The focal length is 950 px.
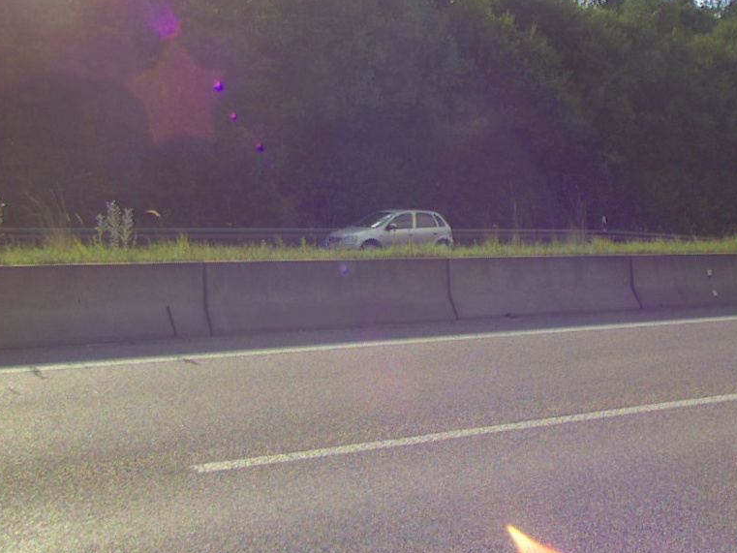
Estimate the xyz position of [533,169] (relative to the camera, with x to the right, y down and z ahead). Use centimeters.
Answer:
(734, -466, 4333)

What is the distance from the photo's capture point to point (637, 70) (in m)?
45.1

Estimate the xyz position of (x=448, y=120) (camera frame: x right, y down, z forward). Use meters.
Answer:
(3.16, -5.97, 37.87)

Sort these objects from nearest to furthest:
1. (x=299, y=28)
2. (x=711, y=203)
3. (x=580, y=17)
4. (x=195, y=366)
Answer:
(x=195, y=366) → (x=299, y=28) → (x=580, y=17) → (x=711, y=203)

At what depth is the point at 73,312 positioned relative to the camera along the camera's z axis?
9850mm

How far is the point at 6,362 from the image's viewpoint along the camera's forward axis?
8.31 metres

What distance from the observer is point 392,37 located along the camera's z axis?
128 feet

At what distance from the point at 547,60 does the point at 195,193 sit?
1743cm

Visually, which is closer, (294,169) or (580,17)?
(294,169)

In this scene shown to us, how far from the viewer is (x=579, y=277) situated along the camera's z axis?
14.2 metres

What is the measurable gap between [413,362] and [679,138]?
44.2 meters

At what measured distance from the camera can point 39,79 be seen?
29442mm

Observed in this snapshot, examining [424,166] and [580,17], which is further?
[580,17]

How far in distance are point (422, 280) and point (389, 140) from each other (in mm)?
26842

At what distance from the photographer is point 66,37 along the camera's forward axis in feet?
98.1

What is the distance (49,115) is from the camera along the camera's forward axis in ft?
105

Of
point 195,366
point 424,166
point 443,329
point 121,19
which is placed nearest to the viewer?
point 195,366

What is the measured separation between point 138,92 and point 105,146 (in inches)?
132

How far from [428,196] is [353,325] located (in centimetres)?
2915

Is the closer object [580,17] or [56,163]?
[56,163]

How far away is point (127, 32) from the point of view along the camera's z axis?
31.3 meters

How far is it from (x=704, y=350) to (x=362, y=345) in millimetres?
3525

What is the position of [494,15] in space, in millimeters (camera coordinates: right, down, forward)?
(5654, -11427, 43101)
